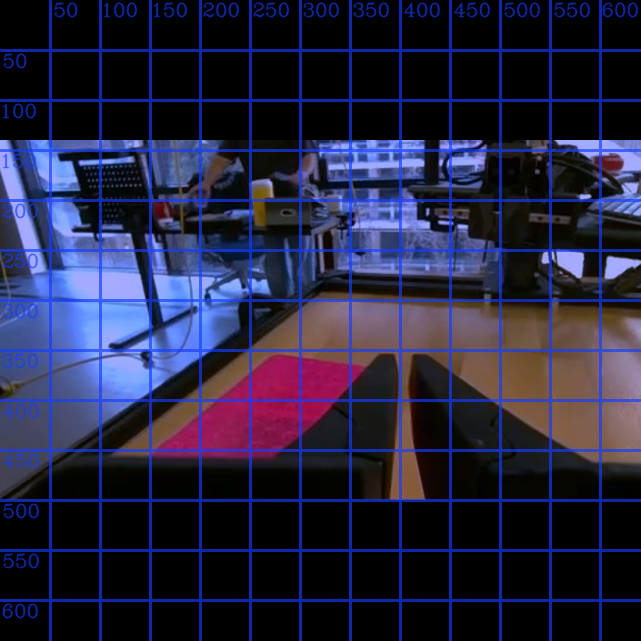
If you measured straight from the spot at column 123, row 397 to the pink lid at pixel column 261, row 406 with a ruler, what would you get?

95.6 inches

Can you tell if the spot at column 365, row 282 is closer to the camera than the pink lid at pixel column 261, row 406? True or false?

false

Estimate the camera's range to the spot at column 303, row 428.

12.5 inches

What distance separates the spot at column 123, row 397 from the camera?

99.0 inches

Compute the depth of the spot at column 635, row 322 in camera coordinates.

23.3 inches

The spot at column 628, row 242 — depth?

31.6 inches

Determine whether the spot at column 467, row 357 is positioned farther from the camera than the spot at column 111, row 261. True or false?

false

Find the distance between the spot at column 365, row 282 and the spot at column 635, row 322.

17.8 inches

